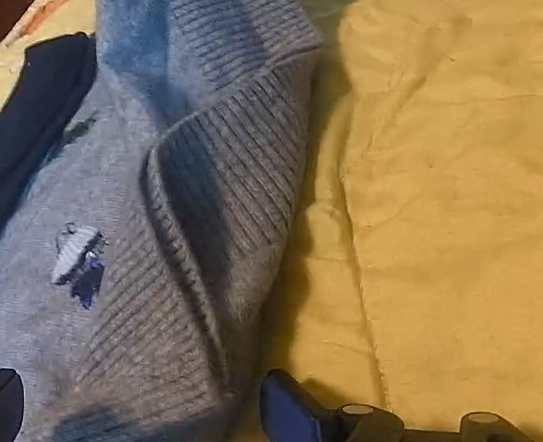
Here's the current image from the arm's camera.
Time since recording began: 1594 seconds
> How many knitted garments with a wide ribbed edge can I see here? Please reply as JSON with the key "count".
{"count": 1}
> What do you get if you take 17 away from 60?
It's 43
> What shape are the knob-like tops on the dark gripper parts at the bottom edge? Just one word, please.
Round
> How much distance separates the camera from the yellow bedspread at pixel 532,191? Report lengths in centimeters.
15 centimetres
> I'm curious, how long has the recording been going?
The recording has been going for 1594 seconds.
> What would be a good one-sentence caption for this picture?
A grey knitted garment with a folded ribbed edge lies on a yellow quilted cover.
